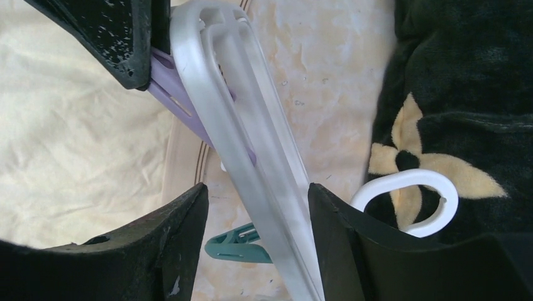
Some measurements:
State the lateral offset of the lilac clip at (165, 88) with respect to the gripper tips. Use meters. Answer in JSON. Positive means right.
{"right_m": -0.041}
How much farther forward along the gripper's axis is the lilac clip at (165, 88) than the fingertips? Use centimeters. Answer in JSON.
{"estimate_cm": 2.0}
